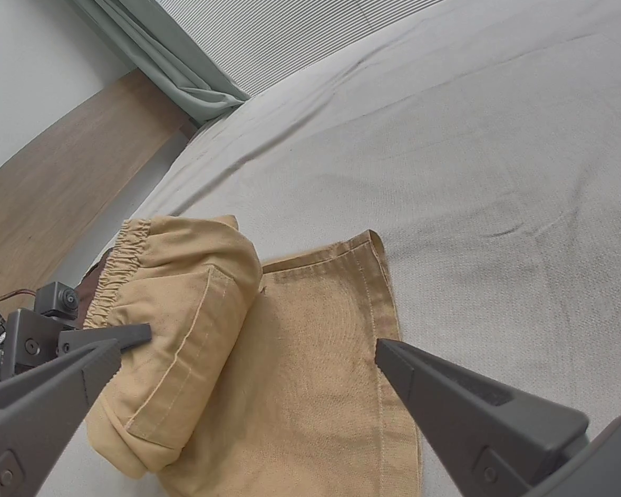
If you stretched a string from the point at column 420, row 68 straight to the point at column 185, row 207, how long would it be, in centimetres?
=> 59.6 centimetres
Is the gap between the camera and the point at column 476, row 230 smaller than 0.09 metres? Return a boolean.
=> false
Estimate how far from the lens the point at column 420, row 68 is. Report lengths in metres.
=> 0.452 metres
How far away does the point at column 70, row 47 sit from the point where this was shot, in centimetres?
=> 71.4 centimetres
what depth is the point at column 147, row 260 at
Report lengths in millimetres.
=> 174 millimetres
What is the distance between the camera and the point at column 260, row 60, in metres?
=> 1.031 metres
